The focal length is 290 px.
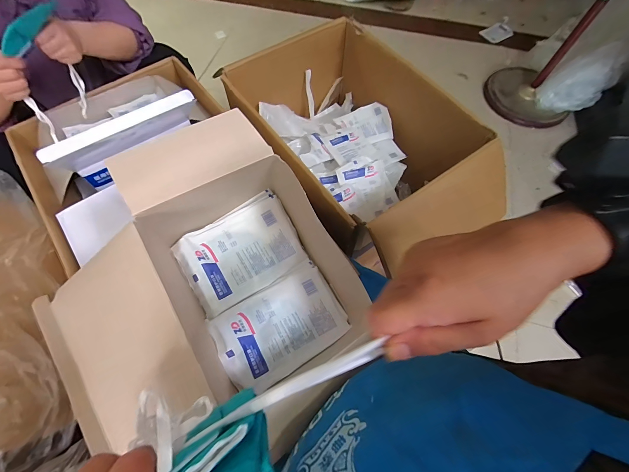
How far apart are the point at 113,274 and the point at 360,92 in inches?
37.65

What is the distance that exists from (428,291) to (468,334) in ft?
0.12

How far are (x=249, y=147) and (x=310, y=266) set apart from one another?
218mm

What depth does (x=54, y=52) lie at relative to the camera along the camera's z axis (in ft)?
1.93

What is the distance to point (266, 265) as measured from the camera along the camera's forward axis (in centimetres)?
48.2

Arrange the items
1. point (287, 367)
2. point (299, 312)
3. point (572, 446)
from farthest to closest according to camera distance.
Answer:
point (299, 312) → point (287, 367) → point (572, 446)

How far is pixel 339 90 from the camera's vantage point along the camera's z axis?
1067 millimetres

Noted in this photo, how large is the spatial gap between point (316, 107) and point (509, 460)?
3.491 ft

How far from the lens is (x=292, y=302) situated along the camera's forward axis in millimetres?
467

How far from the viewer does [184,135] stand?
360 millimetres

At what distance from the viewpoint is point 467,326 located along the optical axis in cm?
17.1

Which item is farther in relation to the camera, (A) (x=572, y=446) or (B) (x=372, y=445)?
(B) (x=372, y=445)

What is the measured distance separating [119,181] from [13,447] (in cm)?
43.0

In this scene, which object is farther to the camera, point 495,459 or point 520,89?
point 520,89

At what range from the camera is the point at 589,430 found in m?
0.17

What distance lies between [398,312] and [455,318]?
0.03m

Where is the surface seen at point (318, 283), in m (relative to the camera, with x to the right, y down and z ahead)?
(0.007, 0.078, 0.483)

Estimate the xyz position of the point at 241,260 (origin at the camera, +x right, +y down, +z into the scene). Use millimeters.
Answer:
(-119, 39, 474)

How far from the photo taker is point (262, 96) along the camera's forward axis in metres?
0.89

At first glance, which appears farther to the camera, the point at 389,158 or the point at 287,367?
the point at 389,158

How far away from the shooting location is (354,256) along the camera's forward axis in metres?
0.71

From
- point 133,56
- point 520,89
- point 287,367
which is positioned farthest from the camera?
point 520,89

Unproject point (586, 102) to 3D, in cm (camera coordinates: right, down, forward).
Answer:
(146.1, -72.0, 156.7)
